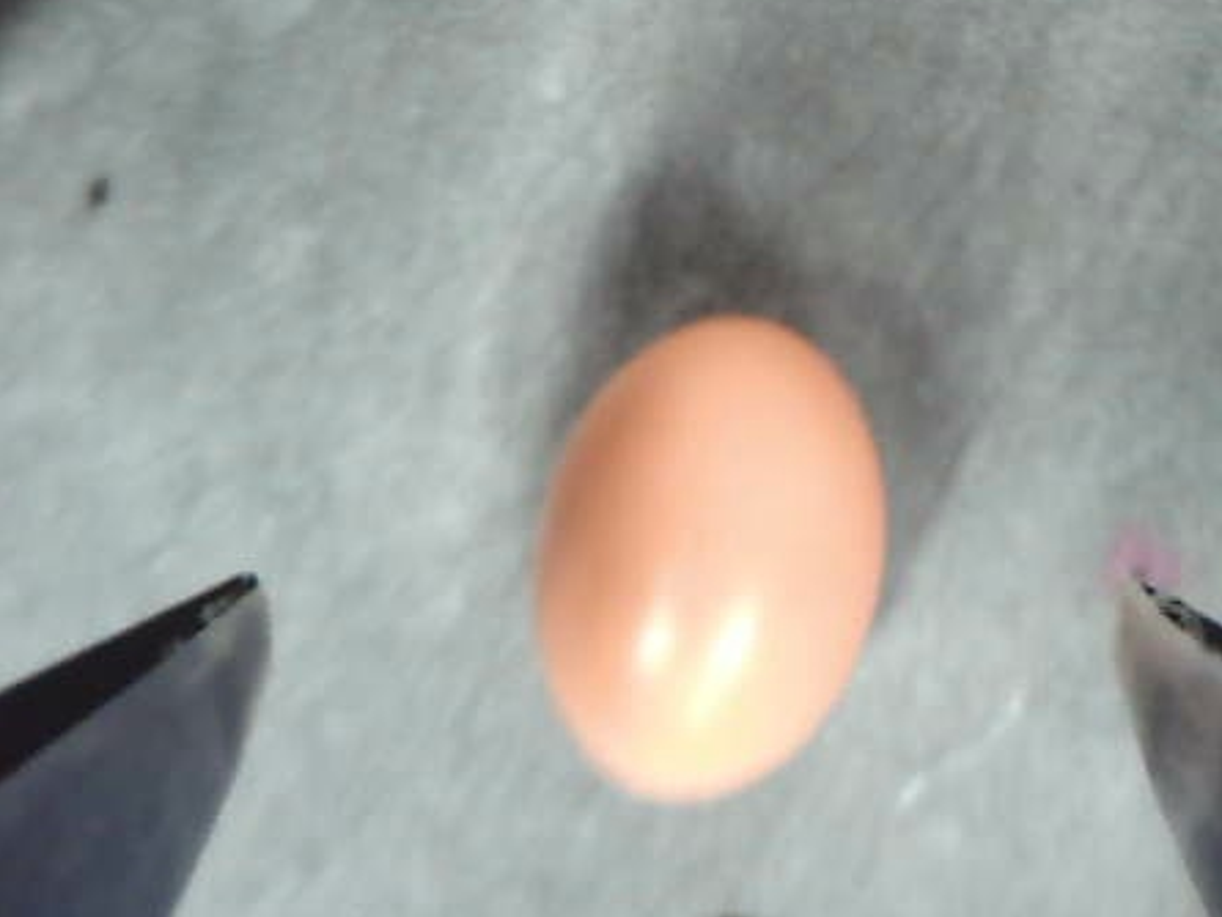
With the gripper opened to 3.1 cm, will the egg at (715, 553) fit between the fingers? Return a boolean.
False
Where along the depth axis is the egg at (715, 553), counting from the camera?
6 in.
